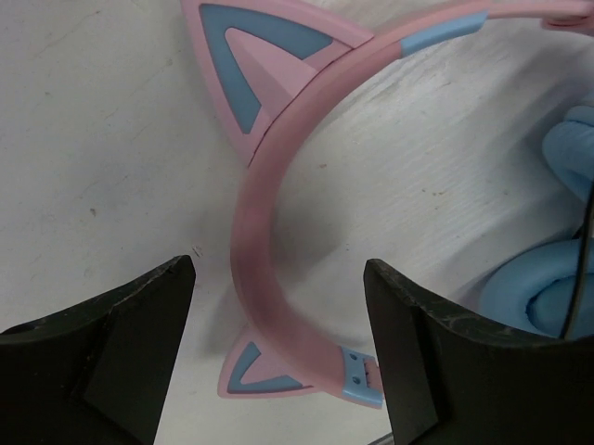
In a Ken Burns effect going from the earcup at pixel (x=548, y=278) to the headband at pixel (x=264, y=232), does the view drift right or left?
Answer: left
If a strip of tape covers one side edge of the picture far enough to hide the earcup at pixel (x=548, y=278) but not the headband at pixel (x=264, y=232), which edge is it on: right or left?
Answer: right
